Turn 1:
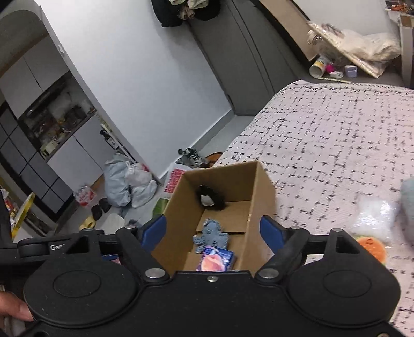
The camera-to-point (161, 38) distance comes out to 1154 mm.
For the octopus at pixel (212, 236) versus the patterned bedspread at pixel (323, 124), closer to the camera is the octopus.
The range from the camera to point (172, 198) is 328 mm.
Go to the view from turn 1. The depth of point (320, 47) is 617 mm.
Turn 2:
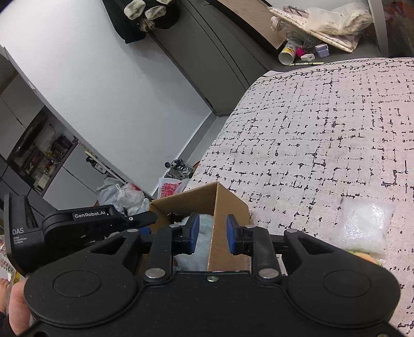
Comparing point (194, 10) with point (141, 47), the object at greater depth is point (141, 47).
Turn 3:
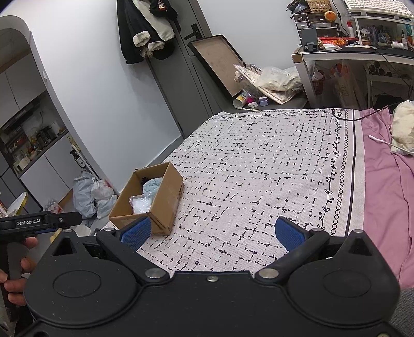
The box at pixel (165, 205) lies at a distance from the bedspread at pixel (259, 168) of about 267 mm.
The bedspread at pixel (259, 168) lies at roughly 520 mm from the camera.
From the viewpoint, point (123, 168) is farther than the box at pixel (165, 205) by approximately 1090 mm.
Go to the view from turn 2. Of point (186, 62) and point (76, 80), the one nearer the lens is point (76, 80).
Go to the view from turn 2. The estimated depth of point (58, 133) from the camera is 2011 mm.
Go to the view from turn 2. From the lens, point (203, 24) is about 978 mm away.
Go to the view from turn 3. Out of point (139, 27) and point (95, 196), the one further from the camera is point (95, 196).
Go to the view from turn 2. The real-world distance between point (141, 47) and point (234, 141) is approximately 1283 mm.
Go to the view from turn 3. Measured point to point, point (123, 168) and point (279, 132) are 1381 mm apart.
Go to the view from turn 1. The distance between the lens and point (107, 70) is 997 mm.
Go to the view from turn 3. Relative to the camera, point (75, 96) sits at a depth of 1139 mm.
